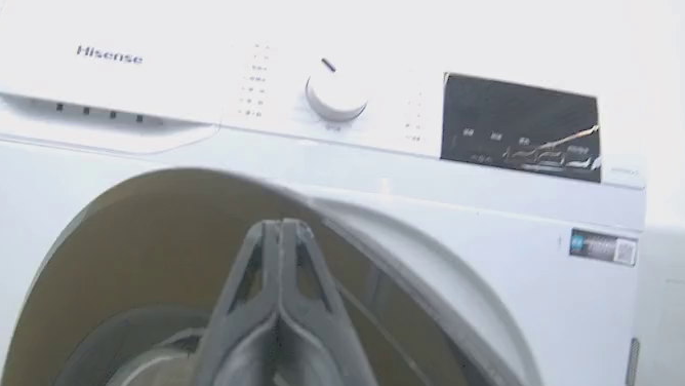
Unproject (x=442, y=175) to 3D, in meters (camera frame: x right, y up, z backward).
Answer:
(0.087, 0.015, -0.457)

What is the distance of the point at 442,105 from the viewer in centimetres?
46.8

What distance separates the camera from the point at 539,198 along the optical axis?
0.472 metres

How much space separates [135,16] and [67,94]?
0.294 ft

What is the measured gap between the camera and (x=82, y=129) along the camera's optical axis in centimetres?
39.7

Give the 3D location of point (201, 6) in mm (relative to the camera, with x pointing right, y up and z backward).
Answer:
(-125, 165, -436)

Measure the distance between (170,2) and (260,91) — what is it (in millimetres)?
114

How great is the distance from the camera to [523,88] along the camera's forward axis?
0.491 metres

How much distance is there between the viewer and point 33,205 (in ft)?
1.265

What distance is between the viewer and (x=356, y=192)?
1.446 ft

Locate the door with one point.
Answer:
(129, 260)

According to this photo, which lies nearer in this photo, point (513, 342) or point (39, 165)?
point (39, 165)

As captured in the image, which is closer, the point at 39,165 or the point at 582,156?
the point at 39,165

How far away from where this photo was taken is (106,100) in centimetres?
39.9

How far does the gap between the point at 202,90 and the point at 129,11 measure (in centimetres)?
9.5

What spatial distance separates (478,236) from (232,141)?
0.232 meters

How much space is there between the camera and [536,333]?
1.522 ft
